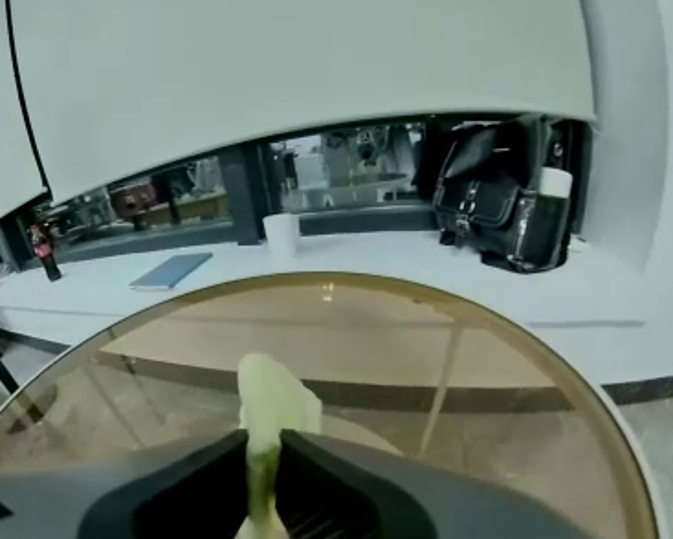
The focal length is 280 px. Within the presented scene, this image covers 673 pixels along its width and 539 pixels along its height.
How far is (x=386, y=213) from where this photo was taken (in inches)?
30.99

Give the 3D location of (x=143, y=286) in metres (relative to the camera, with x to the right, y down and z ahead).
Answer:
(-0.481, 0.036, 0.590)

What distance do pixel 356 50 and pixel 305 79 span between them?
0.125 metres

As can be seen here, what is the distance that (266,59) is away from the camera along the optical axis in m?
0.544

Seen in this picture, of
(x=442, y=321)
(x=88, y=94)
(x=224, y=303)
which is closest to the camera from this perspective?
(x=442, y=321)

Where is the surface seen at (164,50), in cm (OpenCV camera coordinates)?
(-40.1, -58.4, 53.2)

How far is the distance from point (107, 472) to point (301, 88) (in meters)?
0.693

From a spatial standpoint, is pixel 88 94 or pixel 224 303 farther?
pixel 88 94

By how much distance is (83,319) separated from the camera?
0.580m

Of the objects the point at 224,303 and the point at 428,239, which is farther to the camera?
the point at 428,239

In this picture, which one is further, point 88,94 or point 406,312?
point 88,94

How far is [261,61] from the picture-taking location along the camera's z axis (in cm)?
54.6

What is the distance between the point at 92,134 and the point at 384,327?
0.998 metres

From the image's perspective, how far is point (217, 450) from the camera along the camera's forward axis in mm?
73

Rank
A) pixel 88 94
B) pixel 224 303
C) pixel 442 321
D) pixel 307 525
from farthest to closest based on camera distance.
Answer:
pixel 88 94 → pixel 224 303 → pixel 442 321 → pixel 307 525

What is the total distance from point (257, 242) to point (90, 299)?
52.6 centimetres

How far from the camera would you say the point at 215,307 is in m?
0.399

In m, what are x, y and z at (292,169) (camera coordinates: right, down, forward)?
(-0.139, -0.339, 0.914)

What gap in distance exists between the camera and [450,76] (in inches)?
20.87

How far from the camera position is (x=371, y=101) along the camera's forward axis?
1.865 feet

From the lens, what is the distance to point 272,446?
0.089m

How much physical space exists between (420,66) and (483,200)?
30.0 centimetres

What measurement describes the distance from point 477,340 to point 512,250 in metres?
0.280
